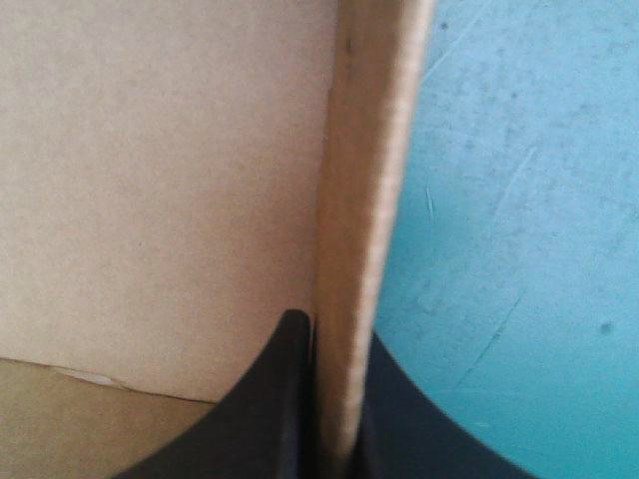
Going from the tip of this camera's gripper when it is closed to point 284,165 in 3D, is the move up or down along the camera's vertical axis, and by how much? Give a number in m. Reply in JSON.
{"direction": "up", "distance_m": 0.049}

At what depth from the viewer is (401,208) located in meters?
0.168

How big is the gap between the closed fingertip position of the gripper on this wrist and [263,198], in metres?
0.065

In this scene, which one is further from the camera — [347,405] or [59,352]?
[59,352]

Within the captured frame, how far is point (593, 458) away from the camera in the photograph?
18.4cm

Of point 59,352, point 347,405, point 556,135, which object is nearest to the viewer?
point 347,405

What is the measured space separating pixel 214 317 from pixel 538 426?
12.5 centimetres

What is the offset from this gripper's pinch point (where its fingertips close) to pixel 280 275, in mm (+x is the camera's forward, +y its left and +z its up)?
(54, 15, 11)

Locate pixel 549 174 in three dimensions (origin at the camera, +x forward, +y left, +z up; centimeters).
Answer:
(16.2, -7.6, 1.4)

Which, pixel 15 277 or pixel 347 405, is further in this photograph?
pixel 15 277

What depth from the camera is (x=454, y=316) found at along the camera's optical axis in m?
0.175

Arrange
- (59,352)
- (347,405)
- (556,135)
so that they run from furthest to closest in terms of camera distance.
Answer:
(59,352)
(556,135)
(347,405)

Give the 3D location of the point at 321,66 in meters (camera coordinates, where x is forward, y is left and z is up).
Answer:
(0.159, -0.001, 0.048)

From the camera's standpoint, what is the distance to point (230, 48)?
16.0cm

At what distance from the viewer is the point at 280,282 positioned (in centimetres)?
17.7

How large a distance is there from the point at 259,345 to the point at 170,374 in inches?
1.43

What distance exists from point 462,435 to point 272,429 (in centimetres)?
2.7

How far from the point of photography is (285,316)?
11.3cm

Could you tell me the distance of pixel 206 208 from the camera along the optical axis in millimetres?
172

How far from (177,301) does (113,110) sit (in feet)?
0.231

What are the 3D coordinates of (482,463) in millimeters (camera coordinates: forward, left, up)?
(63, -21, -31)

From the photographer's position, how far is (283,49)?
0.159 meters

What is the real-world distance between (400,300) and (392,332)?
0.50 inches

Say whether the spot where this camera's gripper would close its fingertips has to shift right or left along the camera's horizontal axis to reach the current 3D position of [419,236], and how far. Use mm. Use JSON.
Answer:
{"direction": "right", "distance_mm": 34}

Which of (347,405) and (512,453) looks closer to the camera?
(347,405)

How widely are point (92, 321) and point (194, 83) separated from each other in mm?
96

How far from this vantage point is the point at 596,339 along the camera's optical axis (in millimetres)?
173
